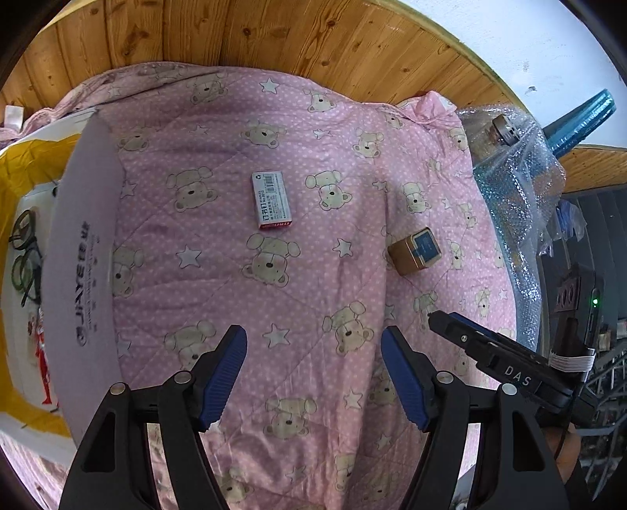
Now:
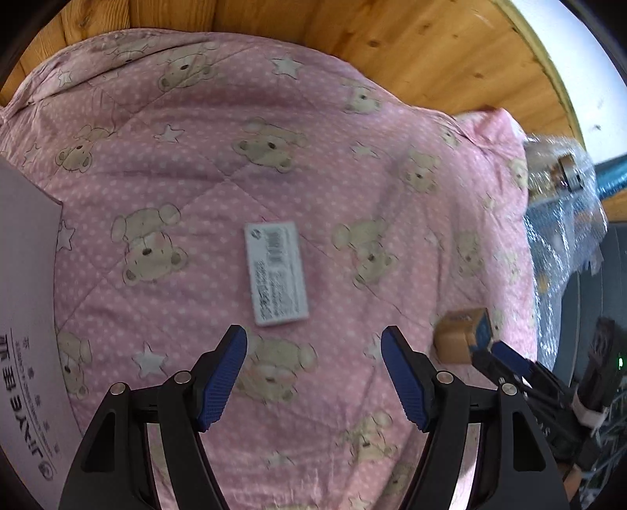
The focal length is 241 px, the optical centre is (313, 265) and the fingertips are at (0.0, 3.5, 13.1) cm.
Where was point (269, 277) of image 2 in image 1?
[267, 199]
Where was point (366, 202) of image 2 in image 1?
[326, 163]
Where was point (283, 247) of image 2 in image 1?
[274, 183]
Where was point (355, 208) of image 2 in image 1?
[319, 166]
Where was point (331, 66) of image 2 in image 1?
[297, 83]
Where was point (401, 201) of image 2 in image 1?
[352, 162]
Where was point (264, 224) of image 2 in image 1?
[263, 172]
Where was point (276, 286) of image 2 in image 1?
[271, 203]
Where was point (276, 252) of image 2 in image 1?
[270, 185]
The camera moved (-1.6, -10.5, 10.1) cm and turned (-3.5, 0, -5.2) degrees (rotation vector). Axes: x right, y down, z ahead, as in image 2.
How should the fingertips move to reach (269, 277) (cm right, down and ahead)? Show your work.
Same point in image 1: (267, 199)
Lens distortion: small
Without the rotation = (267, 199) rotated by (3.5, 0, 5.2) degrees = (273, 179)
Parallax in y = 179 − 277 = -98 px
Pixels from centre = 179 − 265 = -86 px
Depth = (focal length × move down − pixels from centre × move ahead) / parallax = (241 × (-10.5) − (-86) × 10.1) / (-98) = (-2530.5 − (-868.6)) / (-98) = -1661.9 / (-98) = 17.0 cm
Right of the camera = (x − centre x) × depth / focal length = (269 − 313) × 17.0 / 241 = -3.1 cm
Down from the camera = (y − centre y) × depth / focal length = (277 − 265) × 17.0 / 241 = 0.8 cm
From the fingertips = (right, down, depth) − fingertips = (-3.1, 0.8, 17.0) − (0.0, 3.5, 13.1) = (-3.1, -2.7, 3.9) cm
If I closed now, would that point be between the fingertips? no
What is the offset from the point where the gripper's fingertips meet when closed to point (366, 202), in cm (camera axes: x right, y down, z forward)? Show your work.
Same point in image 1: (326, 163)
Lens distortion: too large to triangulate
Depth by eye ≈ 21.0 cm
Right of the camera ≈ 4.8 cm
Down from the camera ≈ -5.7 cm
From the fingertips = (right, down, depth) − fingertips = (4.8, -5.7, 21.0) − (0.0, 3.5, 13.1) = (4.8, -9.2, 7.9) cm
If I closed now, would that point be between the fingertips? no
